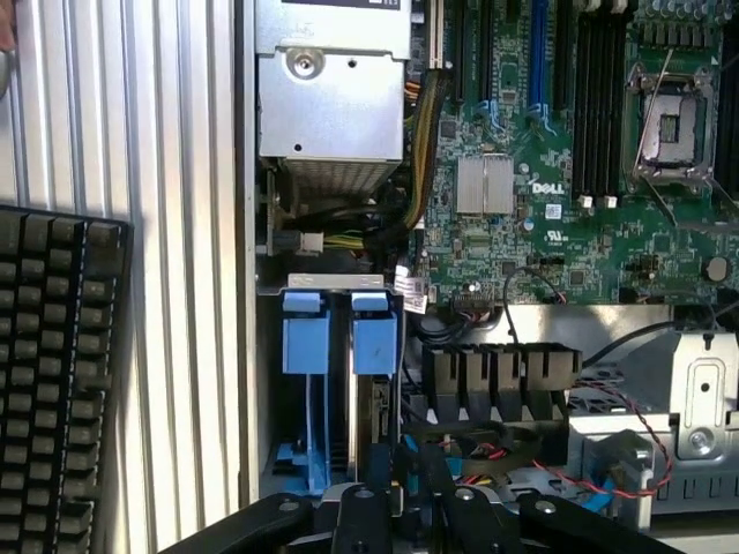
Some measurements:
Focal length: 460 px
farther one between pixel (x=204, y=463) and the black keyboard at (x=53, y=382): pixel (x=204, y=463)
farther one between the disk at (x=375, y=423) and pixel (x=482, y=51): pixel (x=482, y=51)
farther one between pixel (x=342, y=417) and pixel (x=452, y=149): pixel (x=452, y=149)
farther one between pixel (x=547, y=413) and pixel (x=270, y=429): pixel (x=547, y=413)
sensor-to-pixel (x=336, y=197) distance (centimetres): 33.3
est. distance the black keyboard at (x=53, y=382) to the disk at (x=375, y=423) (centimetres): 24.6
